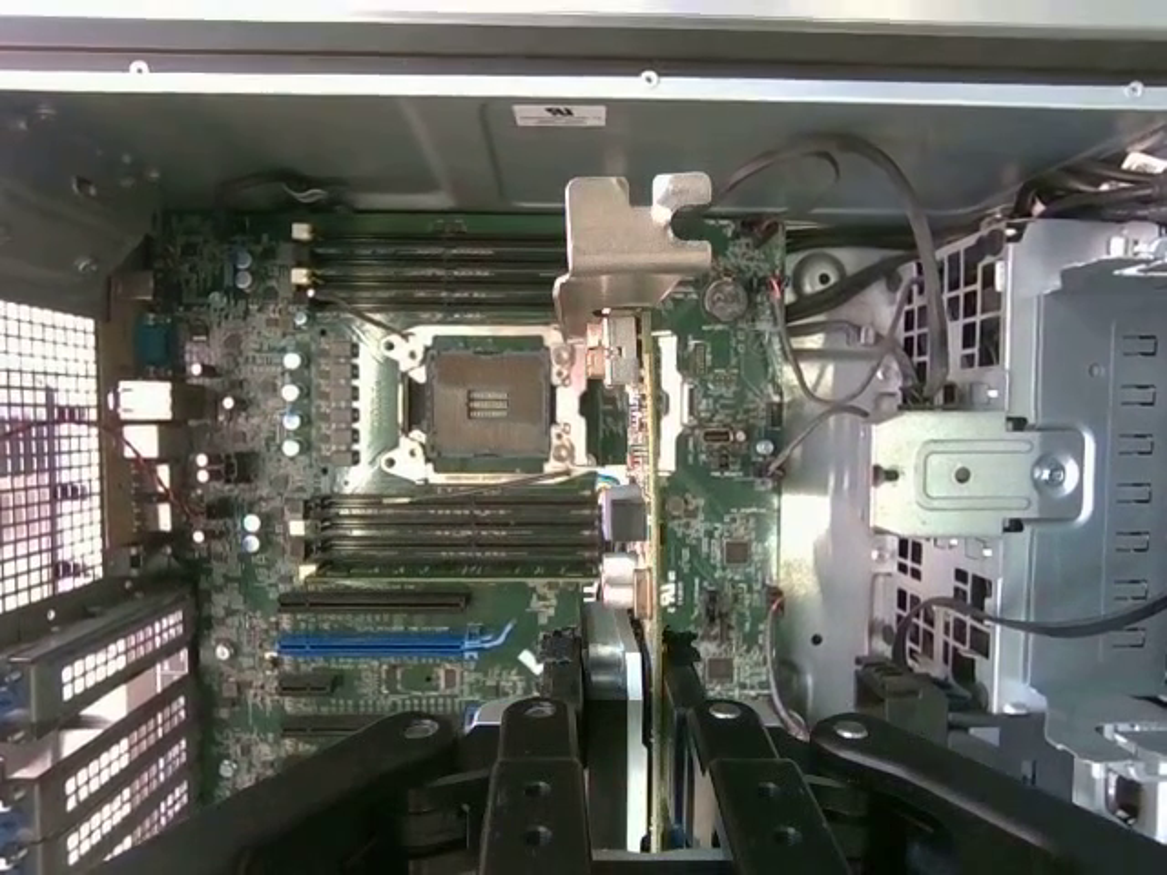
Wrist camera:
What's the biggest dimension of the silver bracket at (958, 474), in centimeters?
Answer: It's 8.2 centimeters long.
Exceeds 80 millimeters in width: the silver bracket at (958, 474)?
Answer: nope
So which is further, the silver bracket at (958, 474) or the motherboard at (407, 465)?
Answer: The motherboard lies farther out.
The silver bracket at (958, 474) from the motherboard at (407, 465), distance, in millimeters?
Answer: roughly 238 millimeters
